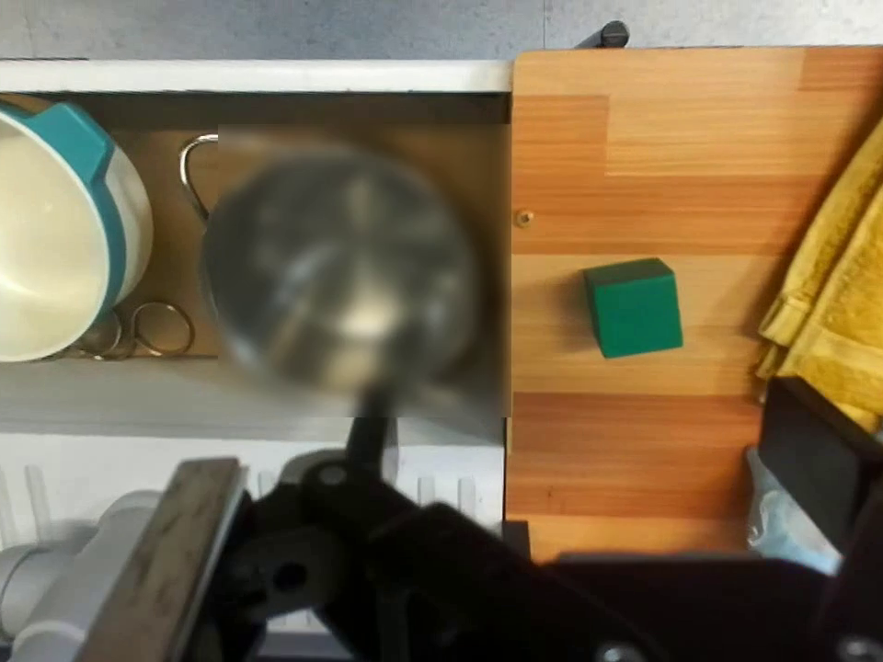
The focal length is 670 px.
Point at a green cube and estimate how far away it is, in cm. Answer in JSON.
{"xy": [636, 311], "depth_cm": 24.7}
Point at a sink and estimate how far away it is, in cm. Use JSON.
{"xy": [197, 75], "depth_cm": 27.0}
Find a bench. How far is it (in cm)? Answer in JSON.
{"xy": [665, 442], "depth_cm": 29.1}
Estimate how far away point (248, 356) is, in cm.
33.3
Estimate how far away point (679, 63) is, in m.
0.246
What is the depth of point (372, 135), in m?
0.347
